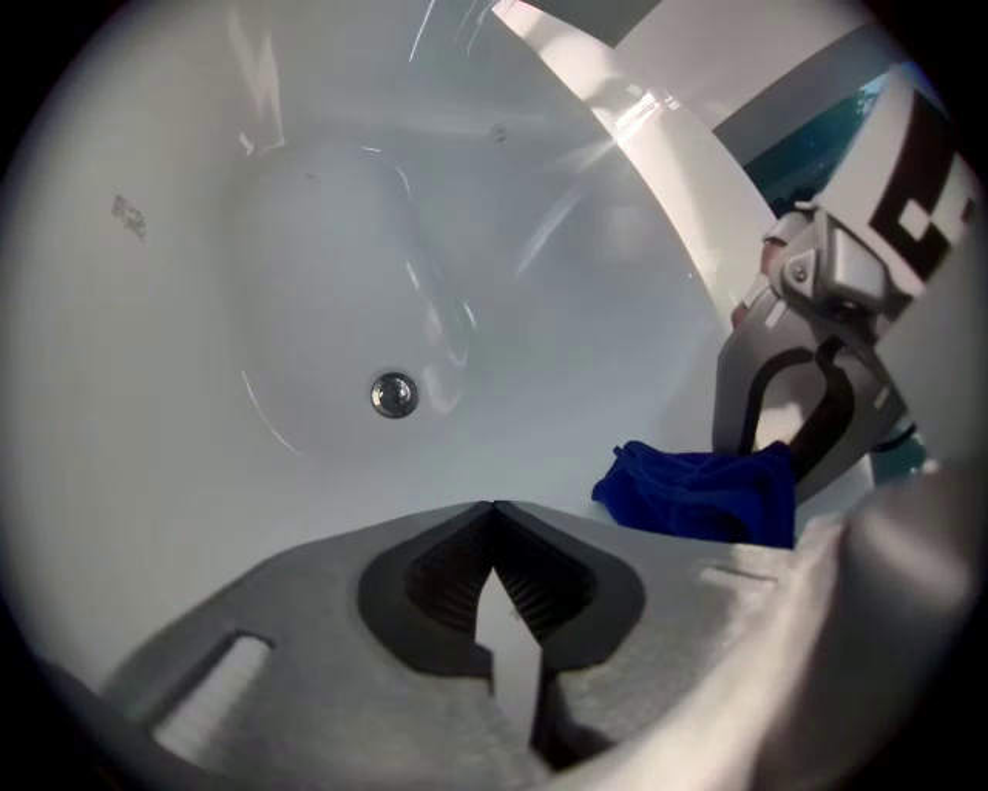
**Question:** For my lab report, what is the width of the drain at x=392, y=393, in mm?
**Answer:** It measures about 72mm.

